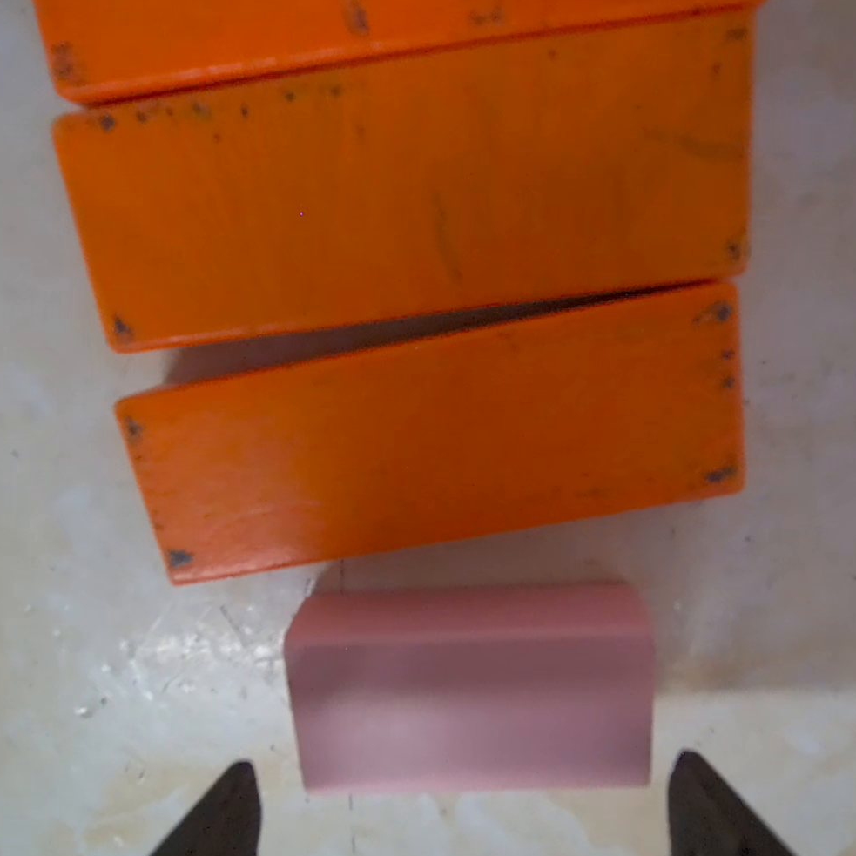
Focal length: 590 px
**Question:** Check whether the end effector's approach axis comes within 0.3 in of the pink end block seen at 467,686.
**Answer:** no

